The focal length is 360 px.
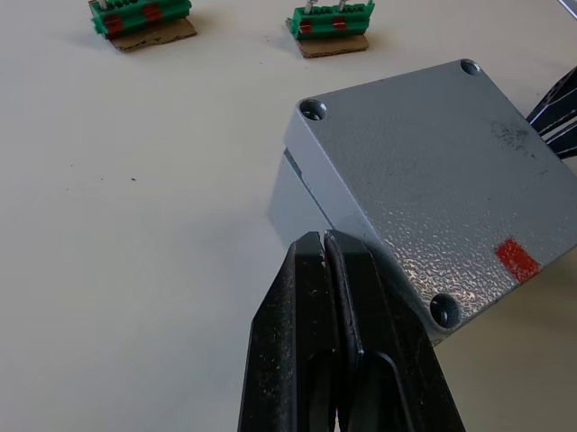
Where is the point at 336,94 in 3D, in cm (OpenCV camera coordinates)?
(1.4, -3.4, 10.0)

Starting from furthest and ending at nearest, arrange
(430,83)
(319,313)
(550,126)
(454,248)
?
(550,126) → (430,83) → (454,248) → (319,313)

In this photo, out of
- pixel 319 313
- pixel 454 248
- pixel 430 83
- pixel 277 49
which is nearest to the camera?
pixel 319 313

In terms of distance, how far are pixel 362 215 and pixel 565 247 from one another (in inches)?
2.33

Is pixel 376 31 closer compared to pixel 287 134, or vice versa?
pixel 287 134

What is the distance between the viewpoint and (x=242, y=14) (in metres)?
0.20

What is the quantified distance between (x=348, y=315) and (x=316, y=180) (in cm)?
4.4

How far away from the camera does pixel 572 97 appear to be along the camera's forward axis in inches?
5.39

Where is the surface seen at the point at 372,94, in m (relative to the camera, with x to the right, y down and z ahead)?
(0.025, -0.036, 0.106)

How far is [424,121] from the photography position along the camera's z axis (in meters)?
0.11

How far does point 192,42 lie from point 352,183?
0.14 m

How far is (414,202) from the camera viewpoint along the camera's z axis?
9.0 cm

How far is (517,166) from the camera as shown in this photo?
106mm

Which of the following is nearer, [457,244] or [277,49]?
[457,244]

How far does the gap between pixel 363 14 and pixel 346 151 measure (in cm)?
14.1

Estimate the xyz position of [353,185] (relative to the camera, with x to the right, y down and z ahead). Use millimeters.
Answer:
(16, -7, 89)

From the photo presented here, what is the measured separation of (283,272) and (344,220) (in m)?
0.02

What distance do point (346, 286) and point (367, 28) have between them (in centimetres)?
18.0

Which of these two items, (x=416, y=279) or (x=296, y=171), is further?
(x=296, y=171)

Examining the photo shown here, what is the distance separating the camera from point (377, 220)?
0.282 ft

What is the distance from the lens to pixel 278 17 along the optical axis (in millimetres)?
204

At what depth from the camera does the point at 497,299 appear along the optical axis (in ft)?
0.28

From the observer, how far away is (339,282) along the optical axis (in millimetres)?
78
